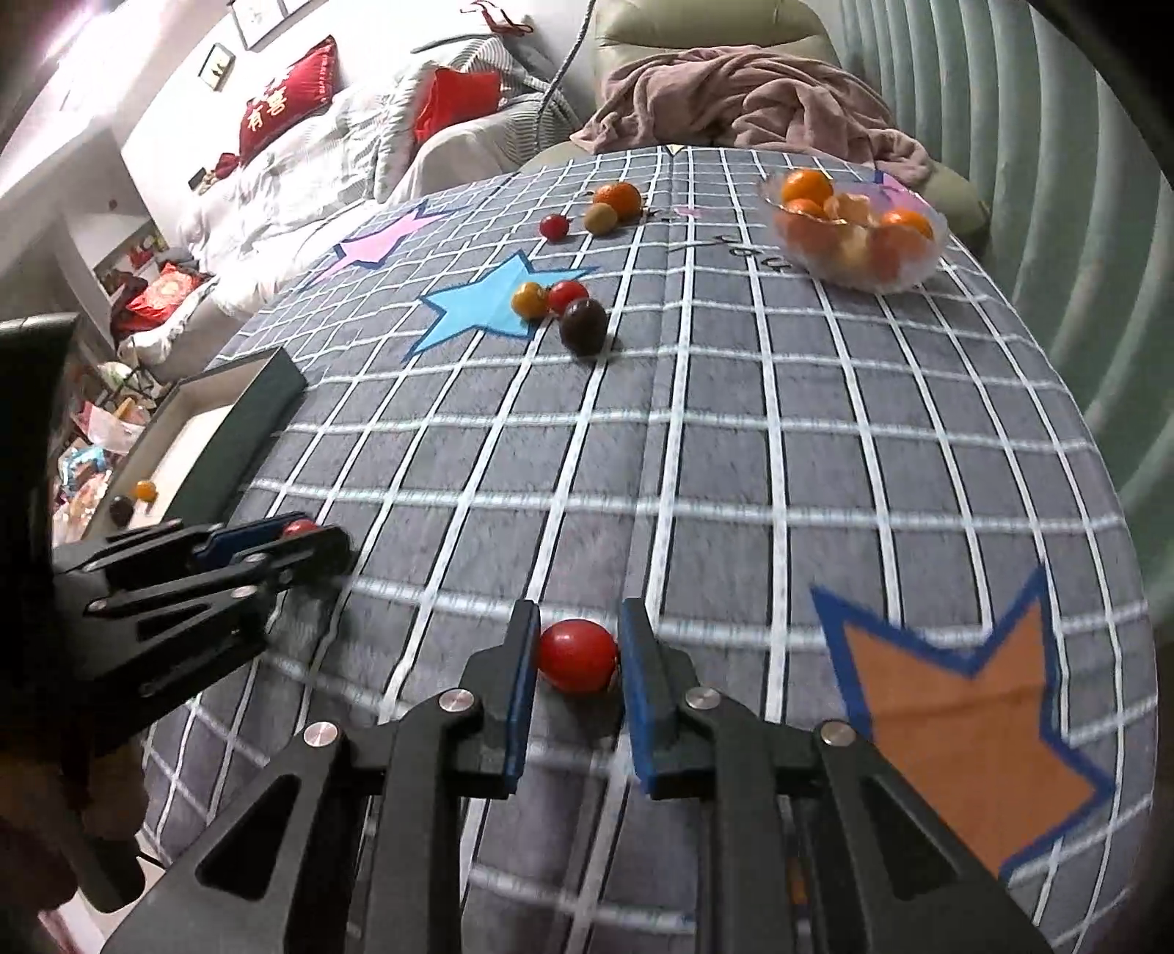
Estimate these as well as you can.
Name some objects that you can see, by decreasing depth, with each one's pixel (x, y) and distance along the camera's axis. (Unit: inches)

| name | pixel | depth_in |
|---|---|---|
| orange fruit | [624, 197] | 11.5 |
| brown round fruit | [599, 219] | 11.4 |
| shallow rectangular box | [197, 448] | 10.7 |
| orange fruit | [530, 301] | 9.1 |
| orange fruit | [814, 185] | 8.0 |
| brown round fruit | [583, 323] | 7.9 |
| orange fruit | [808, 207] | 7.5 |
| clear glass bowl | [876, 259] | 7.0 |
| orange fruit | [912, 219] | 6.4 |

